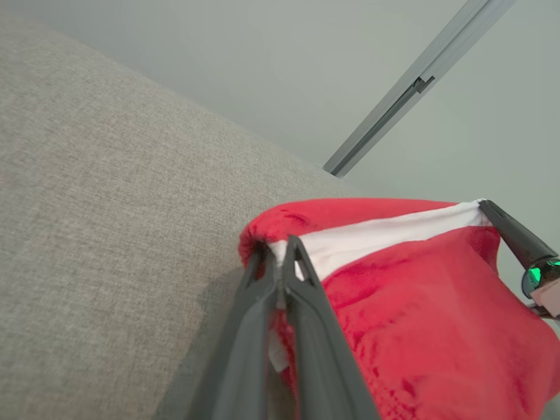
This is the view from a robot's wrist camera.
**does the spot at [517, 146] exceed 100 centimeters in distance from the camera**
no

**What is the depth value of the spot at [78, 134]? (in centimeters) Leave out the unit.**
15.4

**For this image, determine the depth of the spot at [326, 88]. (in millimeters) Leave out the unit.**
535

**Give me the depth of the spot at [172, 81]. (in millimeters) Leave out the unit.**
502

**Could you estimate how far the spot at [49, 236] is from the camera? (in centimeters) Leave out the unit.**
10.8

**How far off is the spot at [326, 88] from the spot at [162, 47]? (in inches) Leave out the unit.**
11.2

